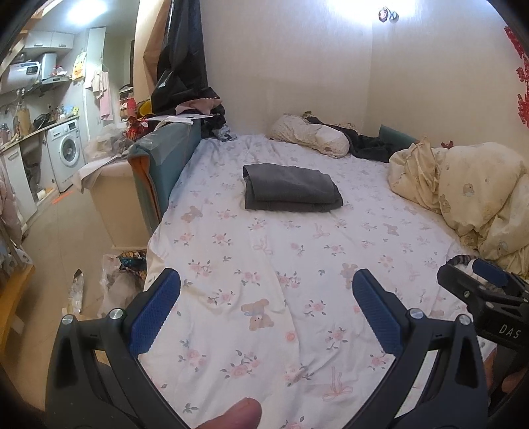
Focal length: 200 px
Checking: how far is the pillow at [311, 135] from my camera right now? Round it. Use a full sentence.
The estimated depth of the pillow at [311, 135] from the camera is 121 cm.
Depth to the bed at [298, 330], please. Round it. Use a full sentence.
Along the camera's viewing axis, the bed at [298, 330] is 29 cm out.
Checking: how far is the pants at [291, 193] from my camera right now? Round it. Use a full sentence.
The camera sees the pants at [291, 193] at a depth of 58 cm.
